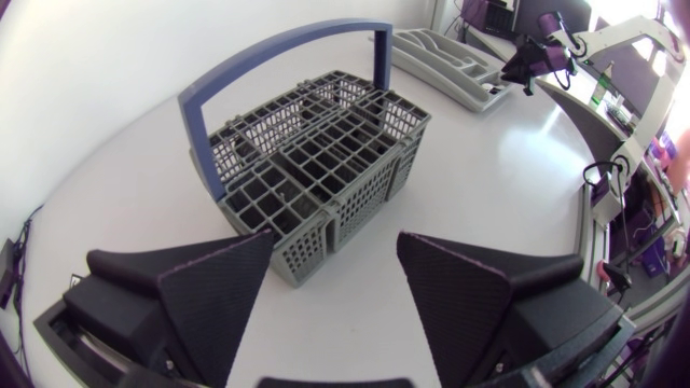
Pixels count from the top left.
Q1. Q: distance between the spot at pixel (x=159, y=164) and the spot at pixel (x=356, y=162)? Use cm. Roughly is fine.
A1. 37 centimetres

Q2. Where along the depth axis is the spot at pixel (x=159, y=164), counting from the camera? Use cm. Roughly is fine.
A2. 36 centimetres

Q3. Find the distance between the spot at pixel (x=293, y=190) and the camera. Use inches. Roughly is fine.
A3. 7 inches

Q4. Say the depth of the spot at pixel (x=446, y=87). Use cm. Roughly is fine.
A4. 47 centimetres

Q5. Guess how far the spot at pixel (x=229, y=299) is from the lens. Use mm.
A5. 67 millimetres

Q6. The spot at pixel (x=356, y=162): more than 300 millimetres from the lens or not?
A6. nope

